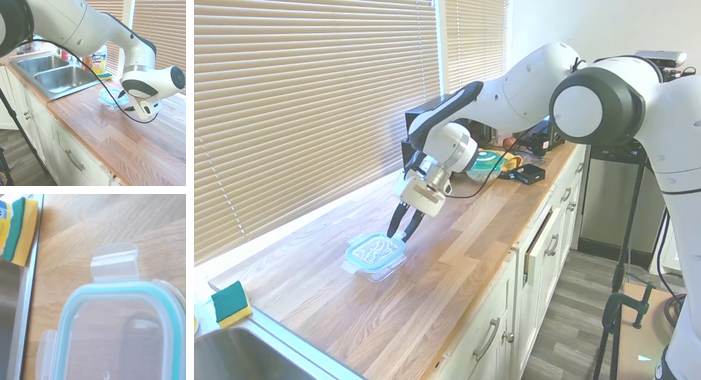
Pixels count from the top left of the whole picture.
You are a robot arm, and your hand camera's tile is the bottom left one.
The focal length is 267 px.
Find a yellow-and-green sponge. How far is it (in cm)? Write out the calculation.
Location: (21, 228)
Opposite edges: (14, 263), (27, 198)
Span in the image = √((27 - 14)² + (263 - 198)²) = 66 px
Physical span ≈ 10.2 cm
Distance = focal length · physical span / span in the image = 267 · 10.2 / 66 = 41.3 cm
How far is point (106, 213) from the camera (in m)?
0.319
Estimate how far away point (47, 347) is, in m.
0.235
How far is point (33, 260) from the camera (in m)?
0.424
